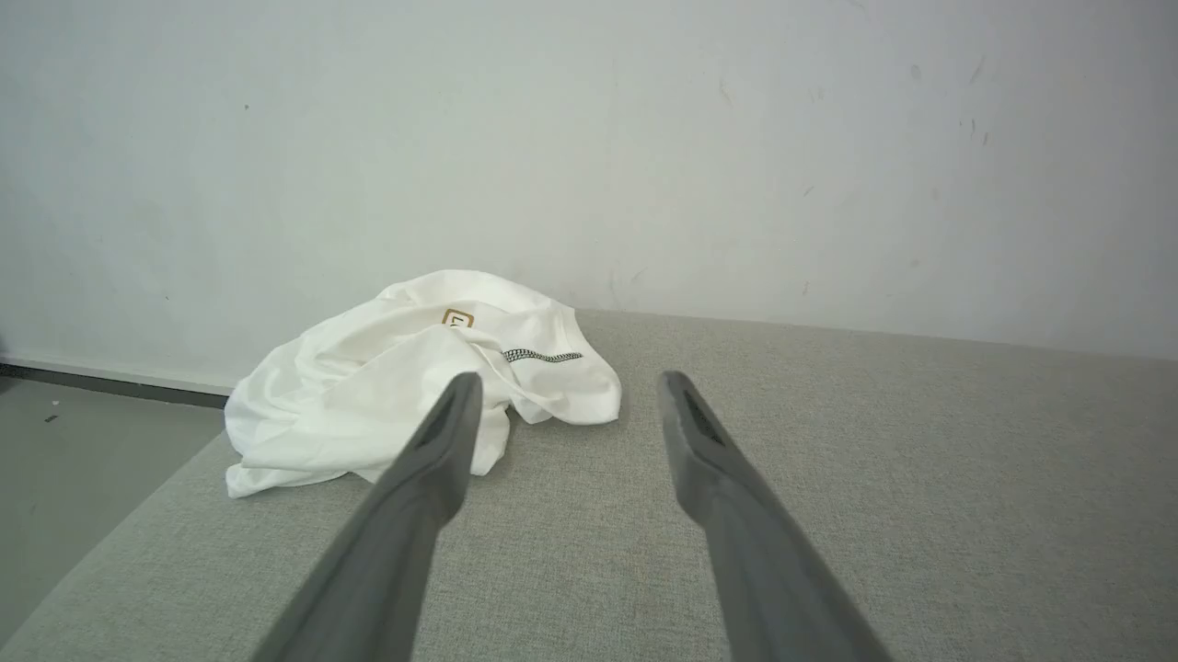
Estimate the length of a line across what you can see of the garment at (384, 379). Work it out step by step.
True size ≈ 27.2 cm
Opposite edges: (232, 393), (603, 360)
Apparent size = √((603 - 232)² + (393 - 360)²) = 372 px
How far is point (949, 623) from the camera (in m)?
0.209
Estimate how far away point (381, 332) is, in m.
0.319
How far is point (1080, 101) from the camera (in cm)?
45.0
